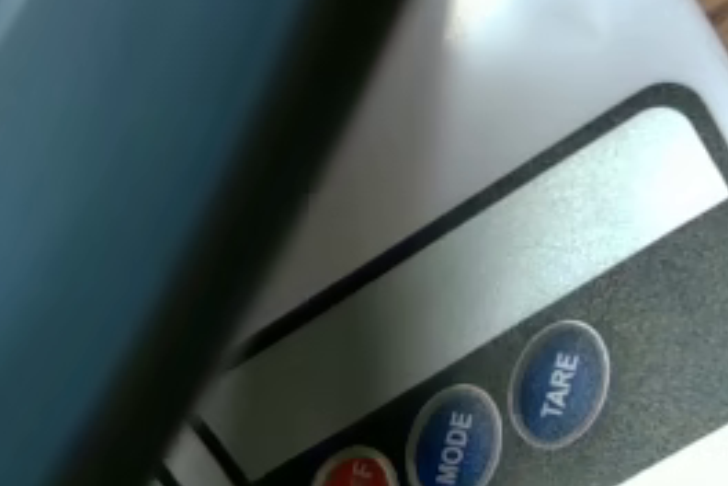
Not the length, the width: how wide is the TARE button seen at <563, 368> in millimeters?
The TARE button seen at <563, 368>: about 11 millimetres.
Quick one: depth of the TARE button seen at <563, 368> in millimeters?
It's about 104 millimetres away.
